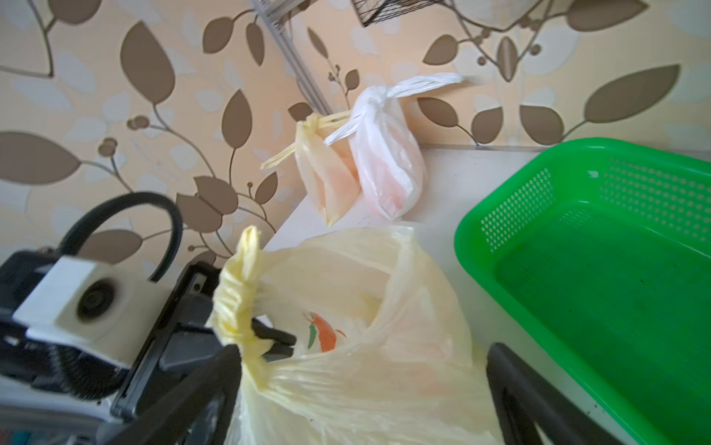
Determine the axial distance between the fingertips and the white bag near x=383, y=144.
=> About 446 mm, forward only.
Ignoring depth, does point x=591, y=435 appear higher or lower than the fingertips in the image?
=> Point x=591, y=435 is lower in the image.
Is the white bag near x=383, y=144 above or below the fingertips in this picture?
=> In the picture, the white bag near x=383, y=144 is above the fingertips.
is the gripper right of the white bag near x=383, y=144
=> No
